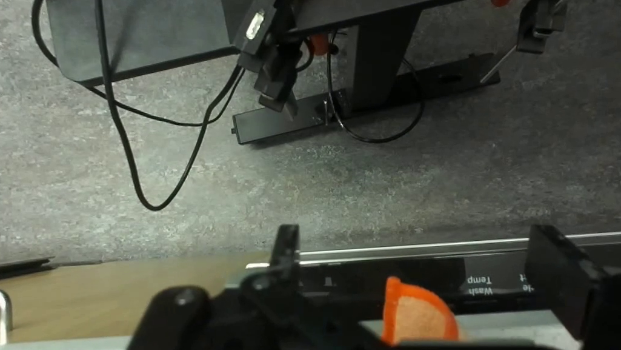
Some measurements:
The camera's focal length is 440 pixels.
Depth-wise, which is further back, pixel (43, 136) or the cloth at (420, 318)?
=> pixel (43, 136)
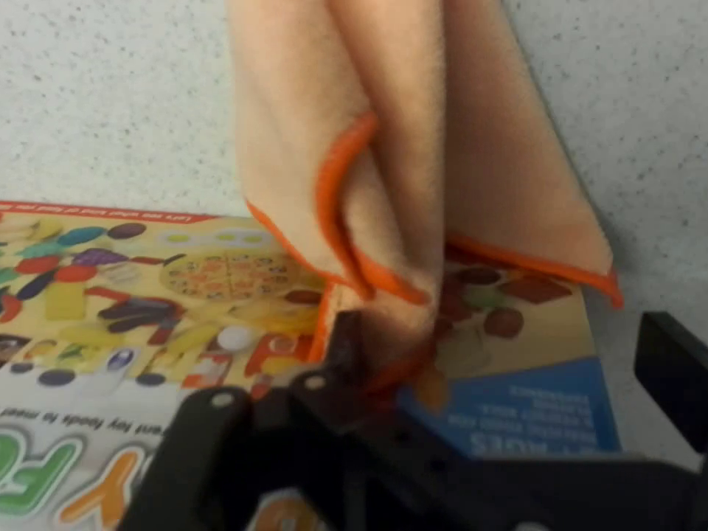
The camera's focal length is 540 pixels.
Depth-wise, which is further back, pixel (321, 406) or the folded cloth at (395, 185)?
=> folded cloth at (395, 185)
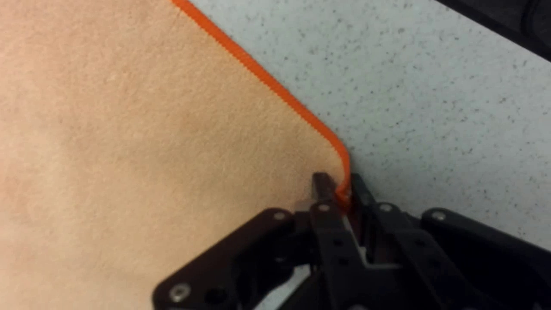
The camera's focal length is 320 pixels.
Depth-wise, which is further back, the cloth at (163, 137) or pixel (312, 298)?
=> cloth at (163, 137)
